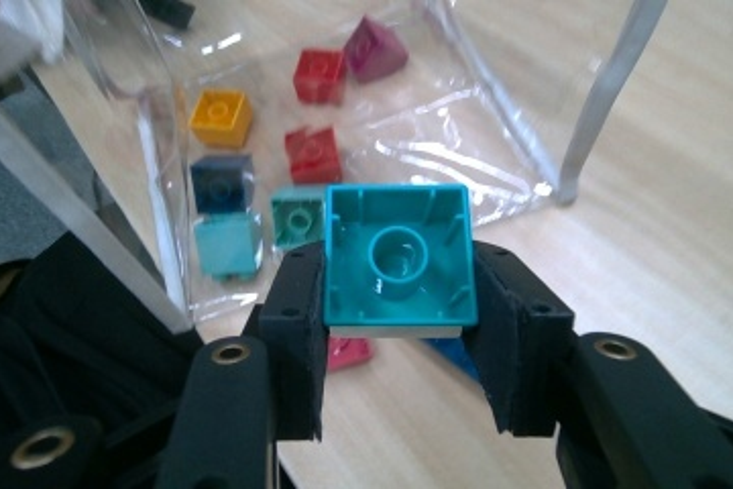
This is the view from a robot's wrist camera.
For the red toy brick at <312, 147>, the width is 3.1 centimeters.
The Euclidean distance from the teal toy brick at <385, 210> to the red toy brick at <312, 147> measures 18.7 centimeters.
